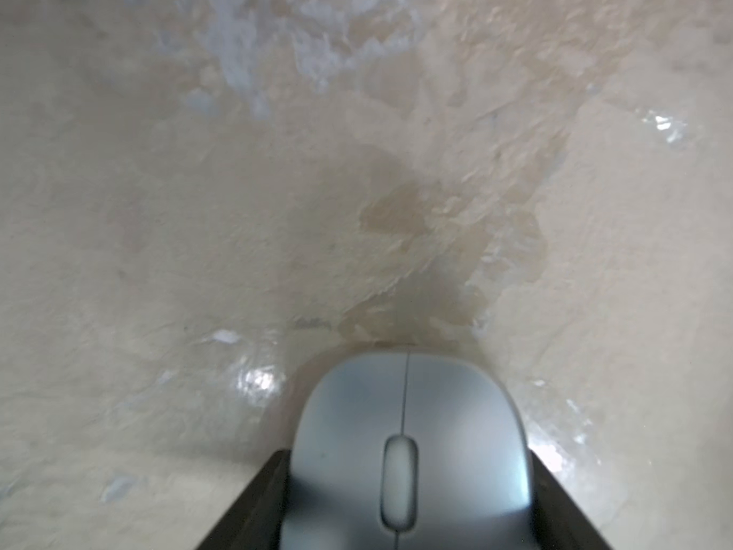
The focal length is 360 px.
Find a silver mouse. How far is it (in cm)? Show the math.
Location: (407, 515)
Edges: (290, 472), (531, 472)
Apparent size = 531 - 290 = 241 px
Real size ≈ 4.9 cm
Distance = focal length × real size / apparent size = 360 × 4.9 / 241 = 7.3 cm
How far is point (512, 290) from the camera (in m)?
0.096
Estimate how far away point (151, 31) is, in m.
0.078
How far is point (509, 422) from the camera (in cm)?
7.6
